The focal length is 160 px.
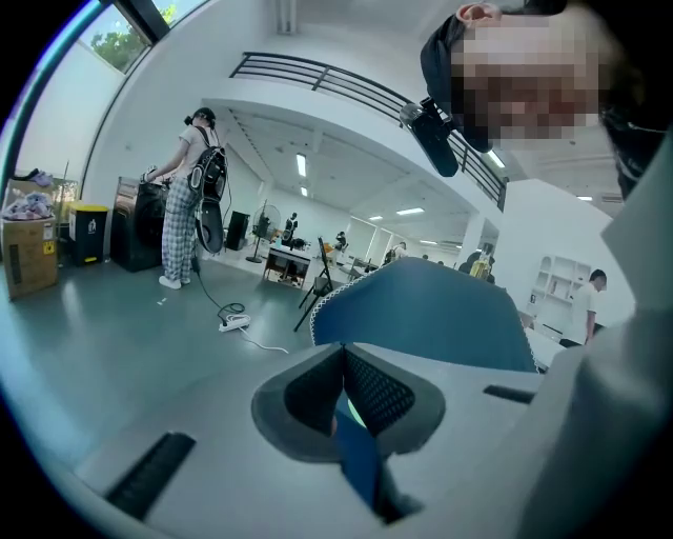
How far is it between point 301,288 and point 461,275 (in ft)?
7.188

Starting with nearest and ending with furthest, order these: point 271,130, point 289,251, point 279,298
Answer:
1. point 279,298
2. point 289,251
3. point 271,130

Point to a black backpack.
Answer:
(212,168)

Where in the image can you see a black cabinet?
[130, 232]

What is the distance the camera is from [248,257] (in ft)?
11.657

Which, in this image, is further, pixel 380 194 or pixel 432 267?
pixel 380 194

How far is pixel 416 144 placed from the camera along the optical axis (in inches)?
75.76

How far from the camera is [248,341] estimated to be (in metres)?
0.904

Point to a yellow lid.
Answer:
[90, 207]

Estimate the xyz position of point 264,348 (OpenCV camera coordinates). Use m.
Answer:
(-0.477, 0.534, 0.895)

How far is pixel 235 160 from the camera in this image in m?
3.150

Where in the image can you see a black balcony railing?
(325, 79)

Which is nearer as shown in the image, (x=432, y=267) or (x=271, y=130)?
(x=432, y=267)

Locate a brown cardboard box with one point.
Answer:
(31, 257)

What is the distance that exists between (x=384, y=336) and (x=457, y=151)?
381.4 cm

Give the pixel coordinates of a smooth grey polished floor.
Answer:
[95,346]

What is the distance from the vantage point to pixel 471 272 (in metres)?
0.415

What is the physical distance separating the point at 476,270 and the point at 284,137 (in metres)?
3.821

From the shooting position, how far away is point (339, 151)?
2723mm

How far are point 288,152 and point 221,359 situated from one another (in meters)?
4.200

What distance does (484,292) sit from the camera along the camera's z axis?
0.819ft

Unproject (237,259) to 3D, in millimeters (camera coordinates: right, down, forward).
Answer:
(-2268, -144, 3182)

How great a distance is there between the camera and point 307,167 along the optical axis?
3.859 meters
